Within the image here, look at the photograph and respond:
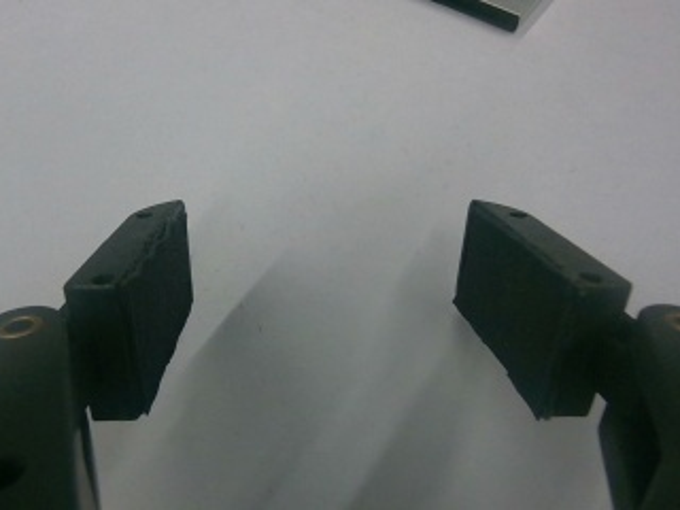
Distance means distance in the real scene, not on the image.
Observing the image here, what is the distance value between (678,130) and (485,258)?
0.083 metres

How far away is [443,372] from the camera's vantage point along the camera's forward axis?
108 millimetres

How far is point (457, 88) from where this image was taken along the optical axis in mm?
145

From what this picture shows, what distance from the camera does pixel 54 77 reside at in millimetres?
154

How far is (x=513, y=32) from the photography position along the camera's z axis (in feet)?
0.506

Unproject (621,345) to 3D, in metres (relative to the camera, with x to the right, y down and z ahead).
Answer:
(0.041, 0.013, 0.071)

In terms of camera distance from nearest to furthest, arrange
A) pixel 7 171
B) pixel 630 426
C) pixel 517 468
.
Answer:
pixel 630 426, pixel 517 468, pixel 7 171

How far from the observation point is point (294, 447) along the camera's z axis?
10.1 cm

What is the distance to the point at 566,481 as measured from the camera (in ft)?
0.321

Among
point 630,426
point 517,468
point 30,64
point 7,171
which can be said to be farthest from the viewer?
point 30,64

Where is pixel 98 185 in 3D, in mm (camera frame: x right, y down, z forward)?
(-74, -21, 134)

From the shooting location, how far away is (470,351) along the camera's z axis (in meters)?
0.110

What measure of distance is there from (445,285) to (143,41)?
0.446 ft

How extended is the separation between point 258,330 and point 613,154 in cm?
10.7

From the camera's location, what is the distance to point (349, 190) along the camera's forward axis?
0.130m

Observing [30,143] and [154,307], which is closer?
[154,307]

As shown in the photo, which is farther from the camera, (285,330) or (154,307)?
(285,330)

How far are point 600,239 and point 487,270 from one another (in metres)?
0.045

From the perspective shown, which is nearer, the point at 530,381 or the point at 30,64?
the point at 530,381

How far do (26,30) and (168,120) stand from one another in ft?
0.268

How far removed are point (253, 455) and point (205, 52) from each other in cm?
13.1

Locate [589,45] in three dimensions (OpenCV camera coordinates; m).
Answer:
(0.077, -0.065, 0.150)

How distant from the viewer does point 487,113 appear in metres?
0.140
